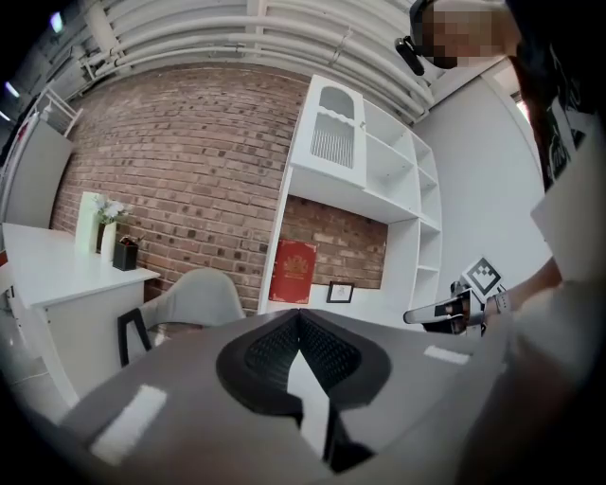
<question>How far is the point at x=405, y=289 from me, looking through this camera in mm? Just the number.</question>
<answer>637</answer>
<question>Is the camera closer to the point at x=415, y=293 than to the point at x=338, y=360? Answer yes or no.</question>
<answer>no</answer>
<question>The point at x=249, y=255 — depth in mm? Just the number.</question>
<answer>697</answer>
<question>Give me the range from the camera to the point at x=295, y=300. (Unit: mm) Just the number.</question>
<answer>605</answer>
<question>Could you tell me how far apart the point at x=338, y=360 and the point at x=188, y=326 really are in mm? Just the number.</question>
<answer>836</answer>
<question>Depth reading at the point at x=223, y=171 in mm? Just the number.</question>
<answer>681</answer>
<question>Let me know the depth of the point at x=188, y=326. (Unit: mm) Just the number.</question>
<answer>543</answer>
